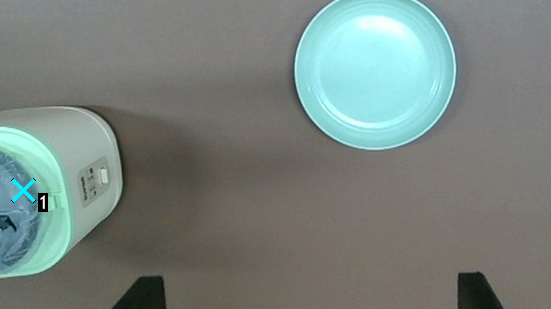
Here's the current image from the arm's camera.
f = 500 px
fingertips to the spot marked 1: 442 mm.
